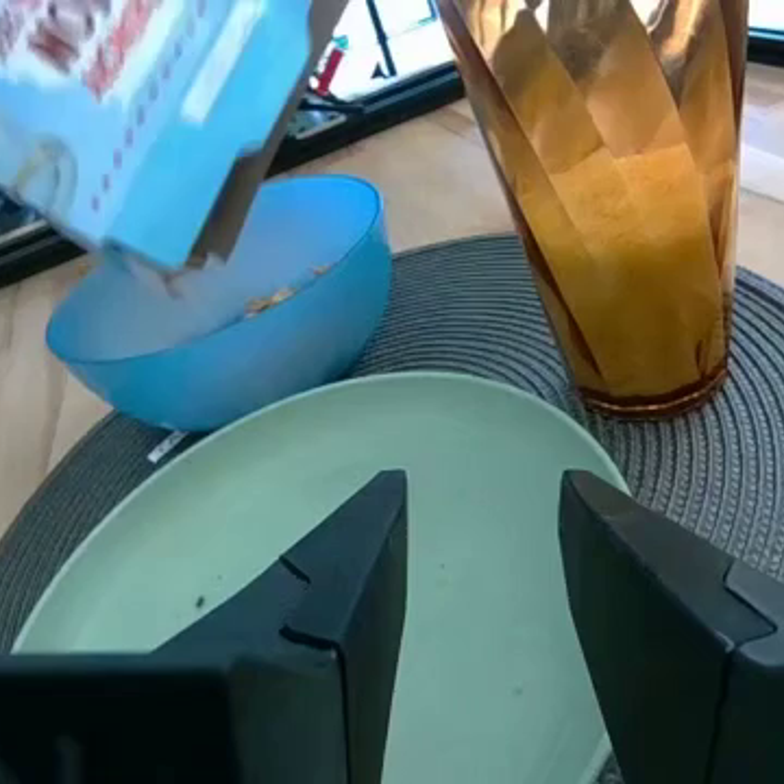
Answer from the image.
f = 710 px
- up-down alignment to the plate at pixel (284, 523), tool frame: 8.2 cm down
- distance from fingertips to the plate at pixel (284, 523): 17.1 cm
